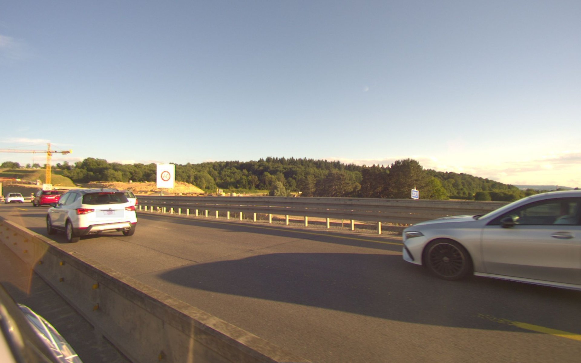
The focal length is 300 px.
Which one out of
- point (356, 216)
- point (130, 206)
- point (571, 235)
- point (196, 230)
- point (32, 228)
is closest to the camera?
point (571, 235)

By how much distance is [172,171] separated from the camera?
21.3 m

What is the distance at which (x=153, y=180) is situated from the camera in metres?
20.4

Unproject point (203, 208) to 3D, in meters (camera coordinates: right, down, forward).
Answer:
(-4.42, 1.47, 16.23)

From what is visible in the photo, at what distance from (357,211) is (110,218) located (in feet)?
23.7

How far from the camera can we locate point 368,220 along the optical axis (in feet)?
32.4

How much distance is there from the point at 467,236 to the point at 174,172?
1979cm

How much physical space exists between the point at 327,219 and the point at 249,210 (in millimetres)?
4205

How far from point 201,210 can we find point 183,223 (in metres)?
2.38

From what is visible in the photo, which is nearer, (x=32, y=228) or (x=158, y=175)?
(x=32, y=228)

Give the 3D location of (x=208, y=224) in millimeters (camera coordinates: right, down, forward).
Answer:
(-3516, 1945, 13758)

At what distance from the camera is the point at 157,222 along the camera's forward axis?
8332mm

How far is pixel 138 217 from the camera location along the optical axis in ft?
26.3

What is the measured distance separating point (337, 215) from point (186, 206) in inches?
404

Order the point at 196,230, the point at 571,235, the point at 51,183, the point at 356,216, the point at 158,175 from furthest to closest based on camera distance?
the point at 51,183
the point at 158,175
the point at 196,230
the point at 356,216
the point at 571,235

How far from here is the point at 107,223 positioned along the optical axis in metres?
7.23

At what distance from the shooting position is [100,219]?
24.1ft

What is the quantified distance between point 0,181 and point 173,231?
72.8m

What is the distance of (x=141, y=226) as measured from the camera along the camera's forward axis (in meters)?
7.78

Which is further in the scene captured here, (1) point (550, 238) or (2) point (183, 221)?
(2) point (183, 221)

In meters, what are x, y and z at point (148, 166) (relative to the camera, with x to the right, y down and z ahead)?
(-9.39, -0.92, 20.54)

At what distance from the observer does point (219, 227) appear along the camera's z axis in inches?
478

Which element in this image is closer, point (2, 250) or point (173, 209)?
point (2, 250)
